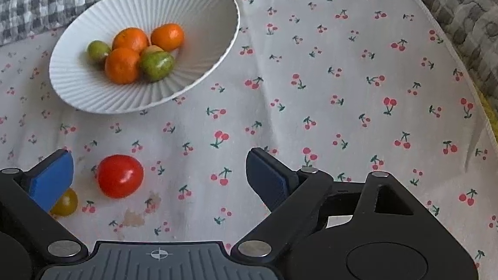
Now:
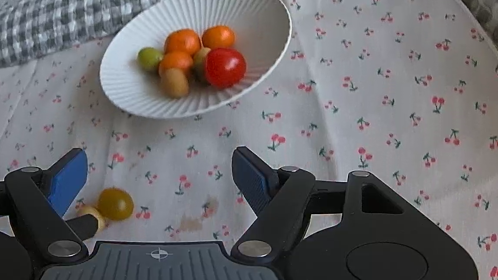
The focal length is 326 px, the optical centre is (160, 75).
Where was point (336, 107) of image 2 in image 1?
[283, 105]
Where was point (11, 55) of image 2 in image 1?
out of view
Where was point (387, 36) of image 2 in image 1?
[340, 34]
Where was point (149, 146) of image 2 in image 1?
[96, 141]
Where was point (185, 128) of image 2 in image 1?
[130, 123]
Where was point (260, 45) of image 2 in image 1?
[208, 40]
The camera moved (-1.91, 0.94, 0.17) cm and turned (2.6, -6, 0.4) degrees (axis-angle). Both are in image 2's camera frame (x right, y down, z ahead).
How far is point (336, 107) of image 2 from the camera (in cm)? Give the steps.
Same point in image 1: (283, 105)
Lens distortion: too large to triangulate
Depth by eye ≈ 25.6 cm
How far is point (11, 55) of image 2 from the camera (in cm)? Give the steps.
Same point in image 1: out of view, so can't triangulate
Depth by eye ≈ 53.9 cm
